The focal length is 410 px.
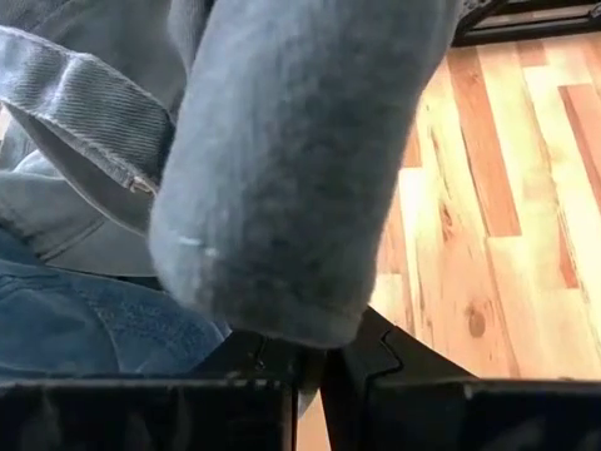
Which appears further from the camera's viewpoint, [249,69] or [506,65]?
[506,65]

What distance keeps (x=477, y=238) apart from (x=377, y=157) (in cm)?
47.7

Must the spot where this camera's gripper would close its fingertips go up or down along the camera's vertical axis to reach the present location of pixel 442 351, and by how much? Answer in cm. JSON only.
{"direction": "down", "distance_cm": 11.6}

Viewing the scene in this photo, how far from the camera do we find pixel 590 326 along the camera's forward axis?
44.6cm

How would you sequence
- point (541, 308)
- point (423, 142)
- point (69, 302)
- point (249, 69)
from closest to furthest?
point (249, 69)
point (69, 302)
point (541, 308)
point (423, 142)

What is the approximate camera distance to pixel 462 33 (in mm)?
614

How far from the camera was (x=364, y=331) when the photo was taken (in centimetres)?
7.3

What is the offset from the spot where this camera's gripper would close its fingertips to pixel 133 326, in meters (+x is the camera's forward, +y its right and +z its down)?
(0.148, -0.112, 0.046)

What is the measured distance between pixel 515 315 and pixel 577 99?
1.036 feet

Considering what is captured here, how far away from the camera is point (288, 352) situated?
0.216 feet

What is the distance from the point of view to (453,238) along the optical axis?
1.641ft

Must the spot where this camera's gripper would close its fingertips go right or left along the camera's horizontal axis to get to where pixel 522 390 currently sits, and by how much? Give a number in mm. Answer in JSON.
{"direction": "right", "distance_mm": 18}

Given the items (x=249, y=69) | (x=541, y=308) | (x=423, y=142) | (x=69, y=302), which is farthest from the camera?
(x=423, y=142)

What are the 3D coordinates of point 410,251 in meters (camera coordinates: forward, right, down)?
(0.499, 0.130, 0.031)

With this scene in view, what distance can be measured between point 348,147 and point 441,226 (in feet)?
1.555

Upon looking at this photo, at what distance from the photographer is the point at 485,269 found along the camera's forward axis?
0.481 m

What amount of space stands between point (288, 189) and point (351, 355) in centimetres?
3.0

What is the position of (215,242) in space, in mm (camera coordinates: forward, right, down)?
(62, -13, 3)

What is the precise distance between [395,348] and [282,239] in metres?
0.026

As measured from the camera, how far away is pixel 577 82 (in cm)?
57.8

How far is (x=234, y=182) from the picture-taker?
0.204 feet

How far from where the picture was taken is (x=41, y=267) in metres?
0.243

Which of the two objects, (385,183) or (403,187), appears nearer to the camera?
(385,183)

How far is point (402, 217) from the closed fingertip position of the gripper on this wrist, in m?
0.428

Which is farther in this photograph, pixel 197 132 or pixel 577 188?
pixel 577 188

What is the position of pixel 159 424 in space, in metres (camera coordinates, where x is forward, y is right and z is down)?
(0.034, -0.012, 0.017)

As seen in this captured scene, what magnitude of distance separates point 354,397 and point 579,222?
532 mm
